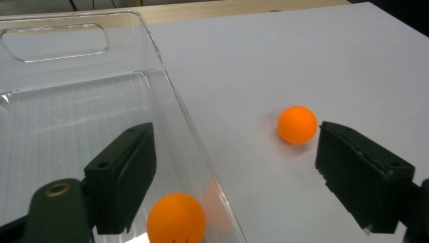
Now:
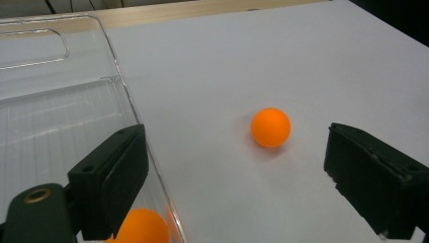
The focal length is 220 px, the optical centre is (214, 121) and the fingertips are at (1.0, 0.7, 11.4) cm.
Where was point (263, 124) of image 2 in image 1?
[290, 122]
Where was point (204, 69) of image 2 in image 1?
[231, 67]
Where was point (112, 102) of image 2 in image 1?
[142, 96]
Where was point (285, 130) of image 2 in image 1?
[312, 128]
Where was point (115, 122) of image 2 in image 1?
[141, 114]
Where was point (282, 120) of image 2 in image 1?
[309, 119]
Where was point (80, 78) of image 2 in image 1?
[117, 70]
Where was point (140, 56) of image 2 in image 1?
[170, 52]
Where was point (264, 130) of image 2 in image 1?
[291, 127]
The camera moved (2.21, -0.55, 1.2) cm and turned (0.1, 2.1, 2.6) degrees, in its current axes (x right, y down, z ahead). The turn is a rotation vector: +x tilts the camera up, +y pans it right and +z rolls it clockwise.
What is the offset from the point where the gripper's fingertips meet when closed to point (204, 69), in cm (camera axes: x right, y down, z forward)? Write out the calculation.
Match in image 1: (231, 67)
Lens distortion: small
Without the rotation = (231, 67) rotated by (-0.1, -2.1, -2.6) degrees = (220, 67)
Parallax in x = 220 - 204 = 16 px
Pixels from centre = 220 - 214 = 6 px
Depth = (focal length * move right - pixels from centre * move ahead) / parallax = (220 * 2.21 - 6 * 1.2) / 16 = (486.2 - 7.2) / 16 = 479 / 16 = 29.9 cm
Right of the camera = (x - centre x) * depth / focal length = (204 - 214) * 29.9 / 220 = -1.4 cm
Down from the camera = (y - centre y) * depth / focal length = (69 - 121) * 29.9 / 220 = -7.1 cm
From the fingertips = (right, down, depth) - fingertips = (-1.4, -7.1, 29.9) - (1.0, 0.7, 11.4) = (-2.4, -7.8, 18.5) cm
If I closed now, would that point be between the fingertips? no
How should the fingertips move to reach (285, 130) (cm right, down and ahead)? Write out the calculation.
Match in image 1: (312, 128)
Lens distortion: small
Without the rotation = (312, 128) rotated by (-0.1, -2.1, -2.6) degrees = (303, 124)
Parallax in x = 303 - 285 = 18 px
Pixels from centre = 303 - 214 = 89 px
Depth = (focal length * move right - pixels from centre * move ahead) / parallax = (220 * 2.21 - 89 * 1.2) / 18 = (486.2 - 106.8) / 18 = 379.4 / 18 = 21.1 cm
Right of the camera = (x - centre x) * depth / focal length = (285 - 214) * 21.1 / 220 = 6.8 cm
Down from the camera = (y - centre y) * depth / focal length = (130 - 121) * 21.1 / 220 = 0.9 cm
From the fingertips = (right, down, depth) - fingertips = (6.8, 0.9, 21.1) - (1.0, 0.7, 11.4) = (5.8, 0.2, 9.7) cm
If I closed now, would that point be between the fingertips? no
